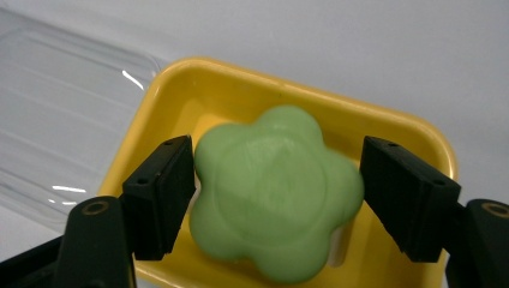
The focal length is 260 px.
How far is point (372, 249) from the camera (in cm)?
11.6
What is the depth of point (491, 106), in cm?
14.2
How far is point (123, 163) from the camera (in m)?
0.106
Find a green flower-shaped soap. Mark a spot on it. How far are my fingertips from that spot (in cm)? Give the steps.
Where the fingertips would meet: pixel (274, 159), depth ≈ 11.2 cm
Green flower-shaped soap: pixel (276, 198), depth ≈ 8.8 cm
Forward = object depth - fingertip depth = 8.8 - 11.2 = -2.4 cm
Right of the fingertips ≈ -0.1 cm
Down from the fingertips ≈ 1.2 cm
Total distance = √(forward² + right² + down²) = √((-2.4)² + (-0.1)² + 1.2²) = 2.7 cm
